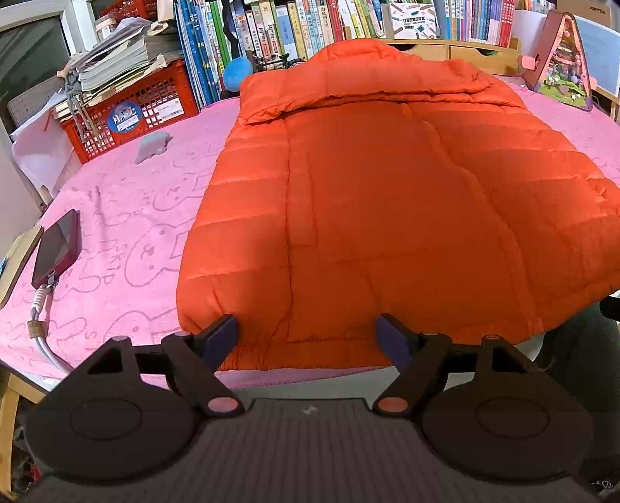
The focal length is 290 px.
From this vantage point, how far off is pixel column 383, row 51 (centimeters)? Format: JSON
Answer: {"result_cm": 49.8}
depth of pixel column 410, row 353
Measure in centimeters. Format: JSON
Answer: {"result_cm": 10.0}
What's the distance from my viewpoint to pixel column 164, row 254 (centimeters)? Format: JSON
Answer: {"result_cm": 23.6}
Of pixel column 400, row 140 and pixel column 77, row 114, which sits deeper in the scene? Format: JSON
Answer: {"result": "pixel column 77, row 114"}
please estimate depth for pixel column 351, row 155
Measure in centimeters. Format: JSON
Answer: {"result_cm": 25.4}
